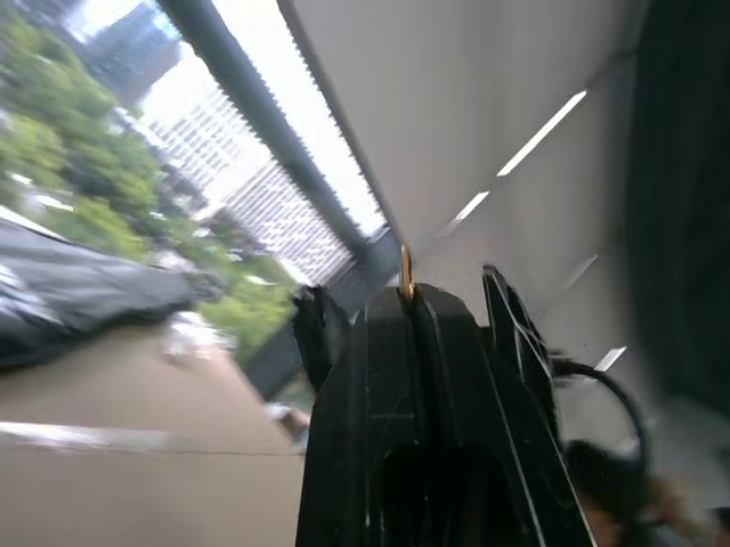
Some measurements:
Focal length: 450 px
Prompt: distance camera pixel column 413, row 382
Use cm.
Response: about 6.4 centimetres

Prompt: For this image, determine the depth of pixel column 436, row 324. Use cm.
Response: about 7.3 centimetres

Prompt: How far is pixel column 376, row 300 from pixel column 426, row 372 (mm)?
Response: about 28 millimetres

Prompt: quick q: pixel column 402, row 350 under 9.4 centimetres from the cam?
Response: yes

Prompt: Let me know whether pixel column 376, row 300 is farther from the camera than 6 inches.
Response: no

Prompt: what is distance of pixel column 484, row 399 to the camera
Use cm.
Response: about 6.2 centimetres

